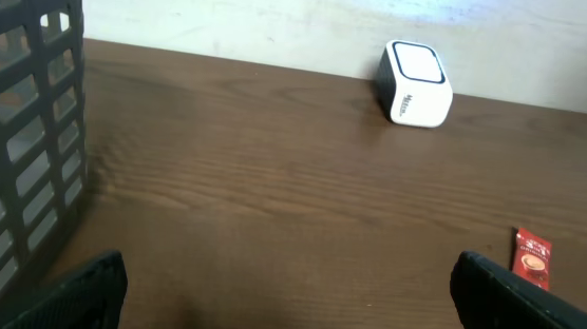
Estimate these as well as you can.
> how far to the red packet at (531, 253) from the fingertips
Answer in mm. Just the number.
343
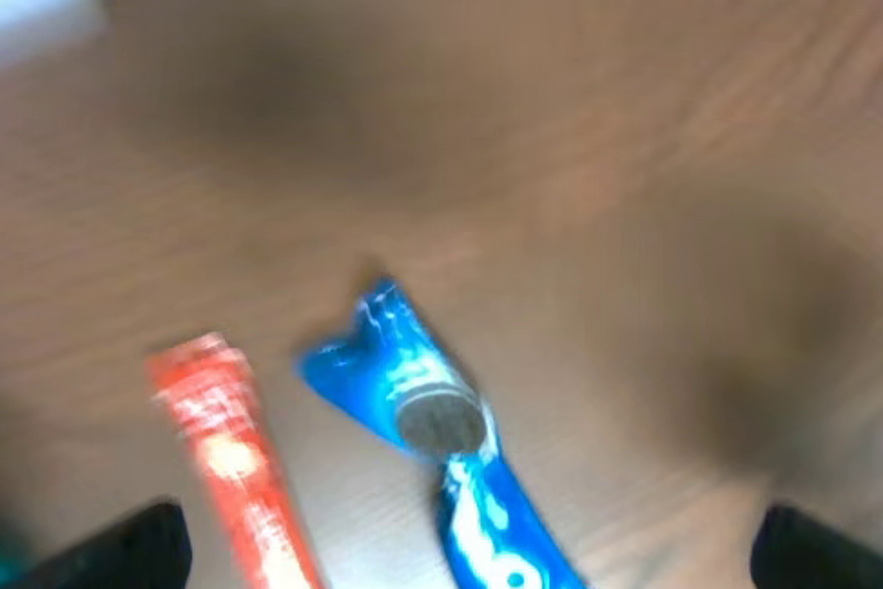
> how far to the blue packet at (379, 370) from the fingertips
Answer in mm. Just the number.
173
